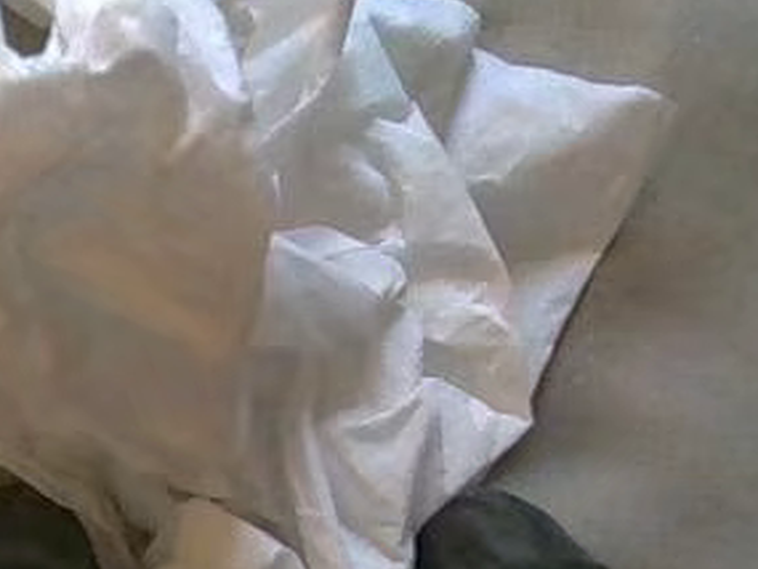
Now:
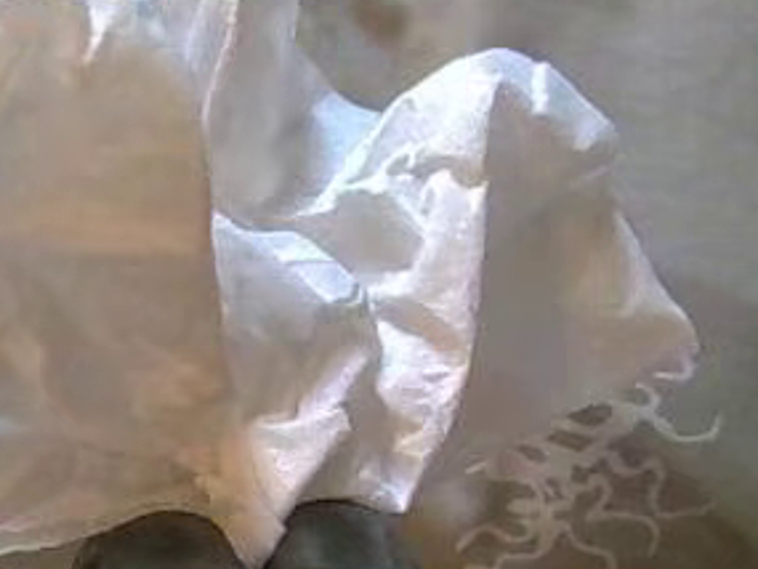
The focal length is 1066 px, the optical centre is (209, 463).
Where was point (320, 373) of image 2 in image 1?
moved
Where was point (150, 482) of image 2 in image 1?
moved
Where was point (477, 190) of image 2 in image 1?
moved
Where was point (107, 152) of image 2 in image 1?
moved
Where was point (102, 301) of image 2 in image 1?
moved
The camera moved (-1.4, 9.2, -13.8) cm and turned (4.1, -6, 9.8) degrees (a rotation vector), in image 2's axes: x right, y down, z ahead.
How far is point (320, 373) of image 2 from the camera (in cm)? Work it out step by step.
Same point in image 1: it moved, so can't triangulate
Estimated depth ≈ 9.6 cm
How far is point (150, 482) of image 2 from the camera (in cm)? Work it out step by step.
Same point in image 1: it moved, so can't triangulate
Estimated depth ≈ 9.8 cm
